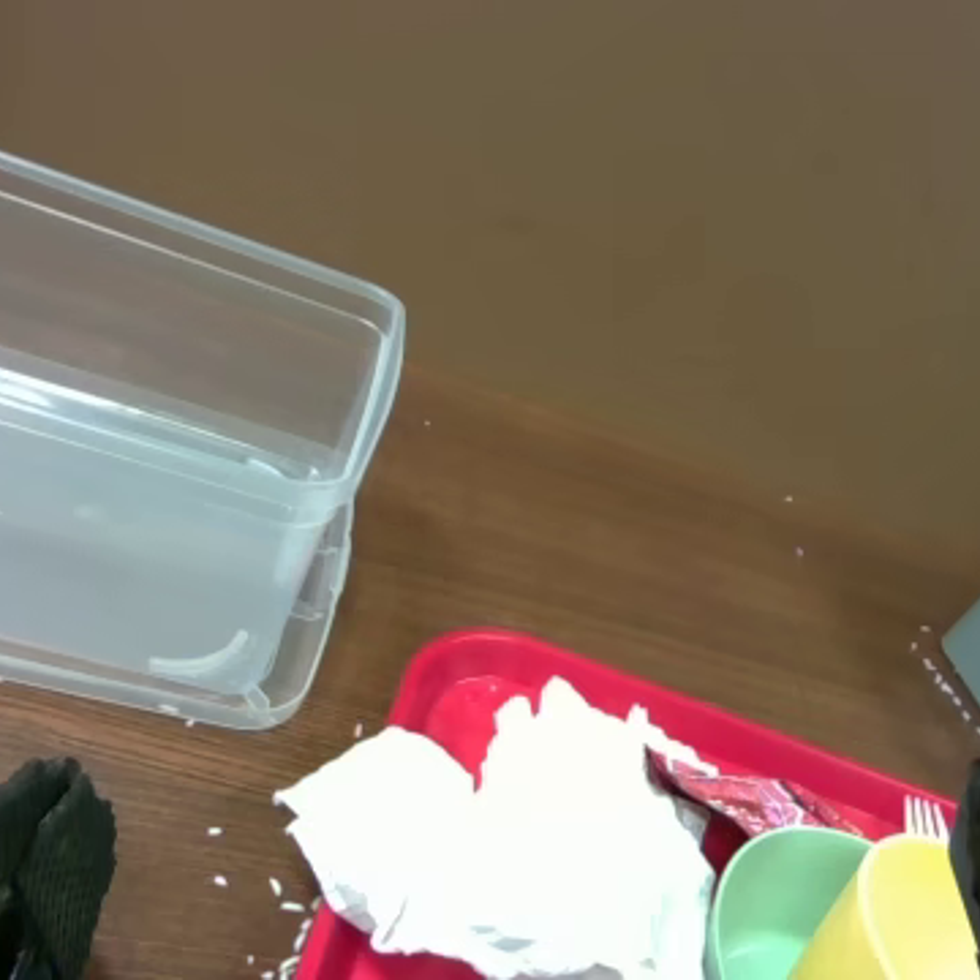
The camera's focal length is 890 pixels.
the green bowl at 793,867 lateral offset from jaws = right 8.9 cm
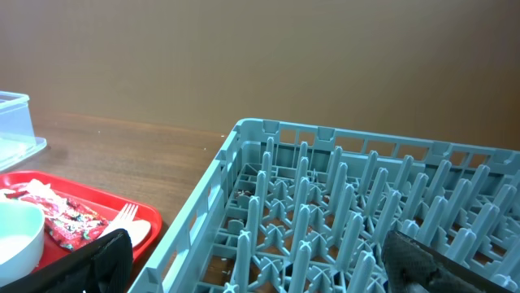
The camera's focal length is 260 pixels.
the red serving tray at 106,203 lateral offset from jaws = left 21.9 cm
